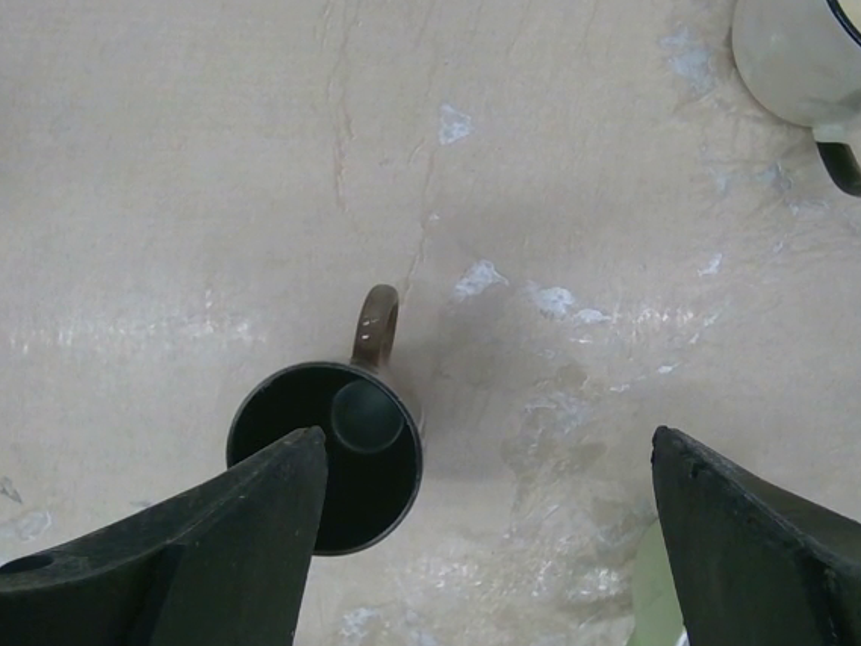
### If the arm was aimed at the upright brown mug seen at (x=369, y=445) but stopped at the cream mug seen at (x=823, y=52), on which side of its target did it miss, left or right?
right

### From the camera's view, which side of the gripper is the cream mug seen at (x=823, y=52) on, right or left?
right

### With the picture turned half a revolution, where would the gripper lie relative to the upright brown mug seen at (x=369, y=445), left or right?
left

